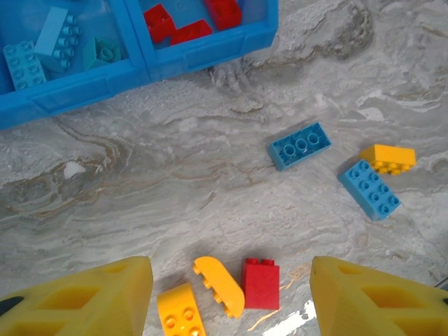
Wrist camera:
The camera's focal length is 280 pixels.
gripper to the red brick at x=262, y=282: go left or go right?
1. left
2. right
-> 2
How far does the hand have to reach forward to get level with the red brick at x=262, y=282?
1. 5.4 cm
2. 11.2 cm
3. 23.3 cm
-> 2
